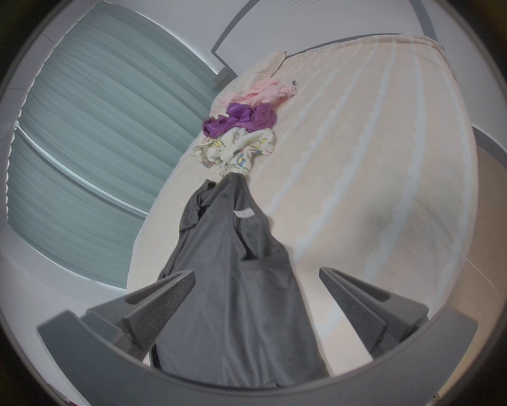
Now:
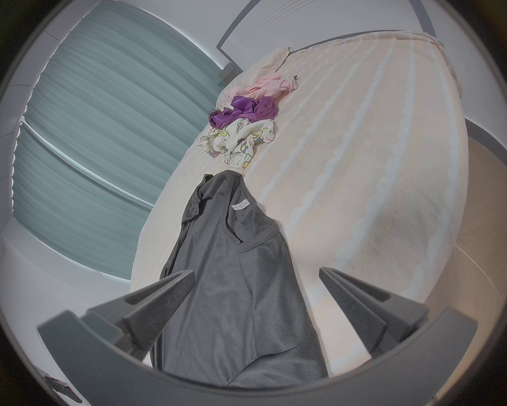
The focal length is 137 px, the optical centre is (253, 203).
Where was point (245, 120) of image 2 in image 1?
[242, 130]
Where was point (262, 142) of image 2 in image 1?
[261, 154]
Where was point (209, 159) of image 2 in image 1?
[203, 170]
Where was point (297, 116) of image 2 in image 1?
[298, 125]
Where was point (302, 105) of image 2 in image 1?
[303, 113]
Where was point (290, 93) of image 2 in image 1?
[289, 99]
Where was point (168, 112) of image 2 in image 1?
[162, 118]
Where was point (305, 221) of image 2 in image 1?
[313, 252]
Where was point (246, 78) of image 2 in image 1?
[241, 83]
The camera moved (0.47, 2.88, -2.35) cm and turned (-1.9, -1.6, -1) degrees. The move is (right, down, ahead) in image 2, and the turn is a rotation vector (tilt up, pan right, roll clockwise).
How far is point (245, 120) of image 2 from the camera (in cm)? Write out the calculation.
Same point in image 1: (242, 130)
Lens distortion: too large to triangulate
Depth by eye: about 31.1 cm
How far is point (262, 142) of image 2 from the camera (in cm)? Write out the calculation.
Same point in image 1: (261, 154)
Lens distortion: small
With the camera's turn undone = (261, 154) rotated by (1.9, 1.6, 1) degrees = (266, 149)
Shift in y = 149 - 142 = 7 px, too small to triangulate
Depth by eye: about 31.5 cm
